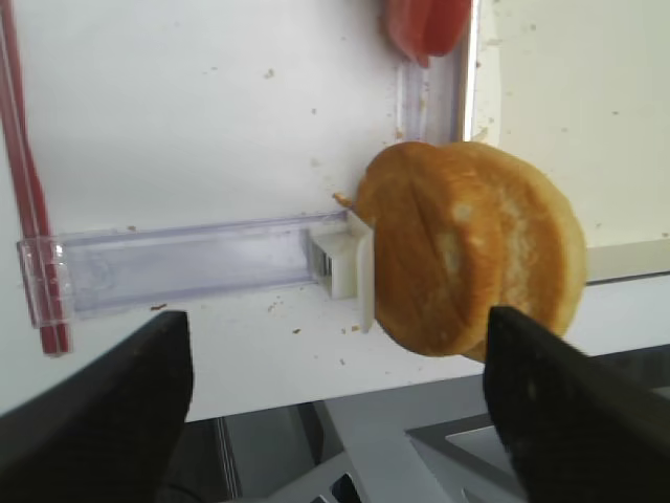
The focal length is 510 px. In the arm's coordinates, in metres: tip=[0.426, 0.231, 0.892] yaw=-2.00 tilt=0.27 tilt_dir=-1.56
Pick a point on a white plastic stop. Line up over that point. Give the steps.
White plastic stop: at (351, 266)
Where the gripper would land: (269, 219)
Error right in the picture: about 0.027 m
Error up in the picture: about -0.011 m
Picture right, in the arm's axes = (cos(yaw), sin(yaw)) = (cos(-2.00), sin(-2.00)) = (-0.416, -0.909)
Picture up, in the arm's axes = (-sin(yaw), cos(yaw)) = (0.909, -0.416)
Move = error right * picture right + error up * picture up = 0.027 * (-0.416, -0.909) + (-0.011) * (0.909, -0.416) = (-0.021, -0.020) m
Target = tip + move = (0.426, 0.231) + (-0.021, -0.020) = (0.405, 0.211) m
Length of the move = sqrt((-0.021)^2 + (-0.020)^2) = 0.029 m
Lined up to begin with (within 0.02 m)? 0.029 >= 0.02, so no
